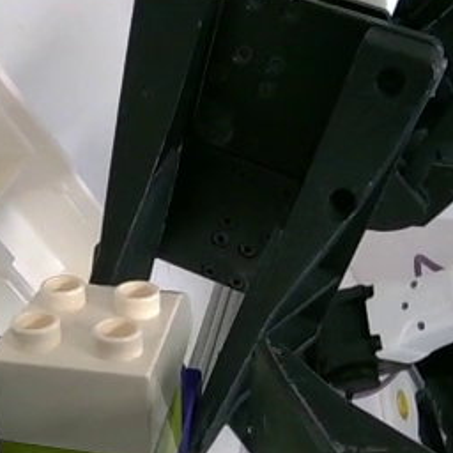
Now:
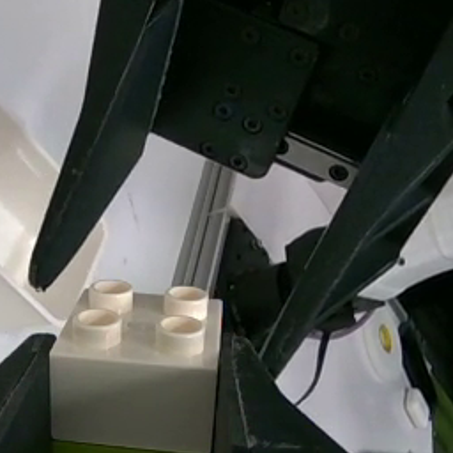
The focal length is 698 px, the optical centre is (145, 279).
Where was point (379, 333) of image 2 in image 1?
[397, 399]
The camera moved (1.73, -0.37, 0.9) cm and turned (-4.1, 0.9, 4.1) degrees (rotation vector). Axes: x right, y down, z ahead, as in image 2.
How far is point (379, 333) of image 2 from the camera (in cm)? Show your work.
In image 1: (397, 399)
Lens distortion: small
Corrected for the turn = (397, 399) rotated by (4.1, -0.9, -4.1) degrees = (389, 330)
Disparity in x = 389 - 379 = 10 px
Pixels from centre = 389 - 145 = 244 px
Depth = (focal length * move right - pixels from centre * move ahead) / disparity = (698 * 1.73 - 244 * 0.9) / 10 = (1207.54 - 219.6) / 10 = 987.94 / 10 = 98.8 cm
